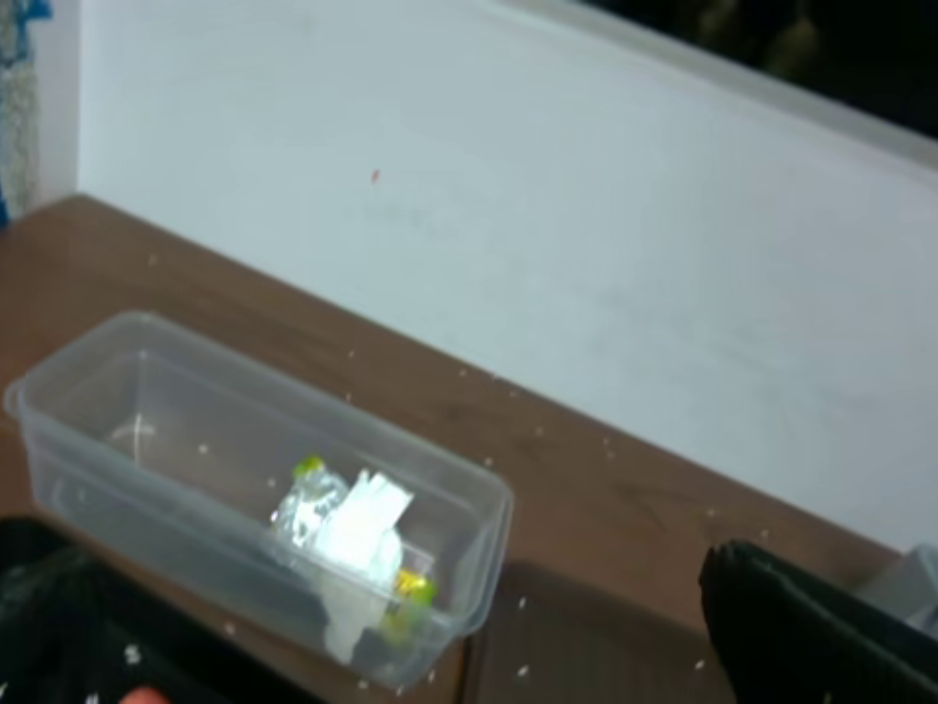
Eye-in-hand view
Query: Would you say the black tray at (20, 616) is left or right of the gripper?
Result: left
